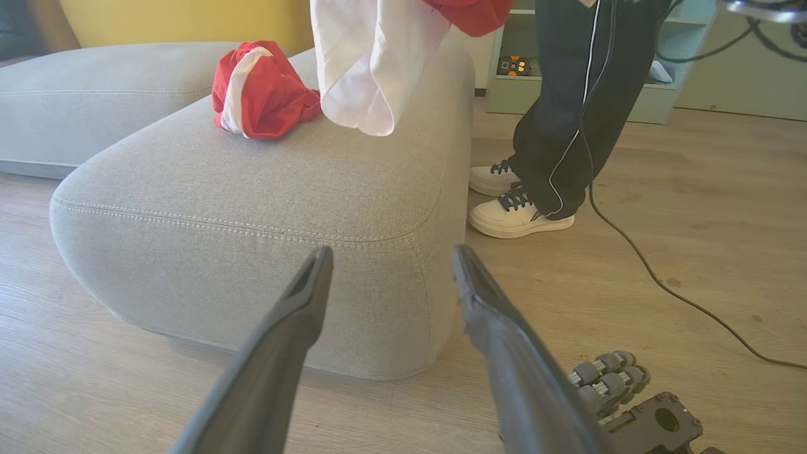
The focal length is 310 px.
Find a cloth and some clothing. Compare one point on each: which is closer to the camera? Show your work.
Cloth: at (265, 99), depth ≈ 36.1 cm
Clothing: at (550, 164), depth ≈ 69.5 cm
Depths: 36.1 < 69.5
Closer to the camera: cloth
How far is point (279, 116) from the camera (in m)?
0.392
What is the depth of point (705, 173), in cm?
106.6
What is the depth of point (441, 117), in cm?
51.1
